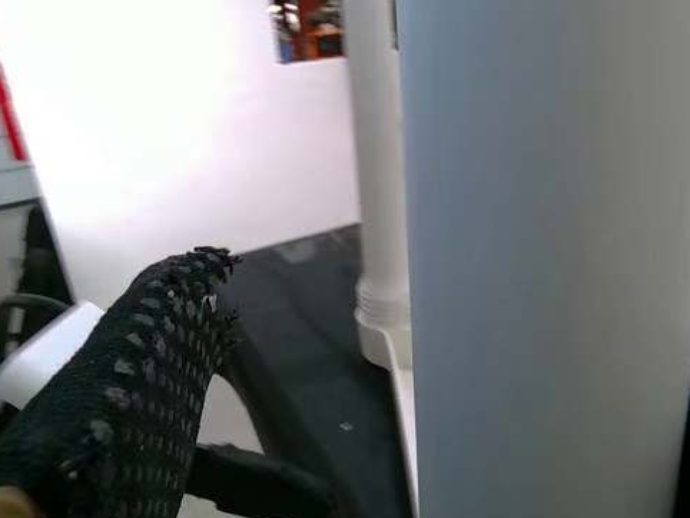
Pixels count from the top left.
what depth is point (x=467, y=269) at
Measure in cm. 6.0 cm
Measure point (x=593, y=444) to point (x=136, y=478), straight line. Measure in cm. 4.9 cm
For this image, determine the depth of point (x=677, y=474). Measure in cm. 6.8 cm
